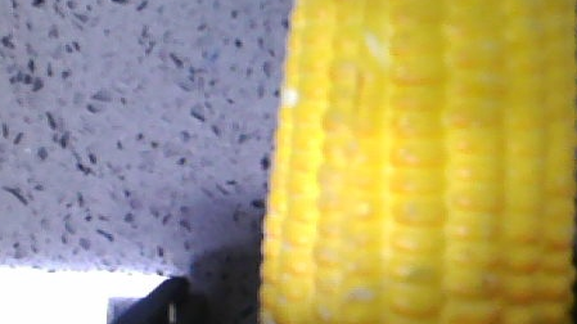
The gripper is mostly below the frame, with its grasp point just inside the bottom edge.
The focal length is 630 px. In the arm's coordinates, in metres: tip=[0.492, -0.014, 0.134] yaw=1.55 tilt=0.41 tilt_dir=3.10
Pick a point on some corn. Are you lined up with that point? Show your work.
Corn: at (420, 172)
Going straight down, the gripper lands at: (381, 318)
Offset right in the picture ≈ 0.005 m
Offset up in the picture ≈ 0.027 m
Picture right, in the arm's axes = (cos(yaw), sin(yaw)) = (cos(1.55), sin(1.55)) = (0.021, 1.000)
Picture up, in the arm's axes = (-sin(yaw), cos(yaw)) = (-1.000, 0.021)
Move = offset right × picture right + offset up × picture up = 0.005 × (0.021, 1.000) + 0.027 × (-1.000, 0.021) = (-0.027, 0.006) m
Target = tip + move = (0.492, -0.014) + (-0.027, 0.006) = (0.465, -0.008) m
Distance to move = √((-0.027)² + 0.006²) = 0.028 m
Lined up (within 0.02 m)? 0.028 ≥ 0.02, so no
